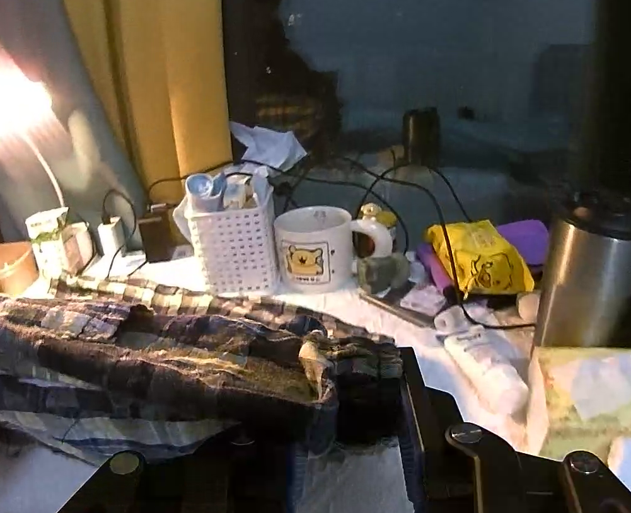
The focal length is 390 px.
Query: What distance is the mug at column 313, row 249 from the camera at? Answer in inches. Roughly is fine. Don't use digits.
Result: Eighteen inches.
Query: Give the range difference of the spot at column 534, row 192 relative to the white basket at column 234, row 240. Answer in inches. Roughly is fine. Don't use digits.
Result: Six inches.
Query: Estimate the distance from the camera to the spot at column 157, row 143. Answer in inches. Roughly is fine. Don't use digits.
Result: Nineteen inches.
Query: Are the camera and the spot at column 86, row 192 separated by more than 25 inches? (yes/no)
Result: No.
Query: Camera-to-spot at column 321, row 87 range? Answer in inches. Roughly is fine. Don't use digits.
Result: Twenty inches.
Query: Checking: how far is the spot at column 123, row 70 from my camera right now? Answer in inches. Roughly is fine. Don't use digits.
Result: Seventeen inches.
